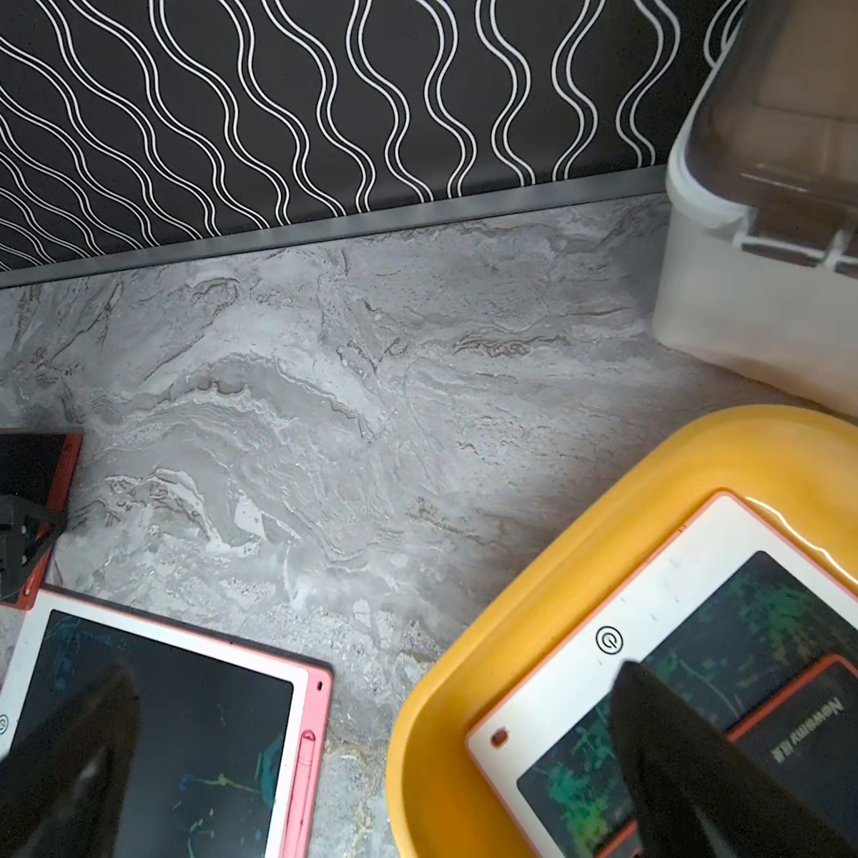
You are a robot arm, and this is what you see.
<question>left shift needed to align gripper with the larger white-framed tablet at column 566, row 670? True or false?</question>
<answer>false</answer>
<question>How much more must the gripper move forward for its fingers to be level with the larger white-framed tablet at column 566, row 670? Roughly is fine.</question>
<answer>Around 11 cm to go.</answer>
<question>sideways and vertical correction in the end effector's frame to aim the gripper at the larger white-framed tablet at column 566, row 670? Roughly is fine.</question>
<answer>It's 10 cm to the right and 14 cm down in the gripper's frame.</answer>
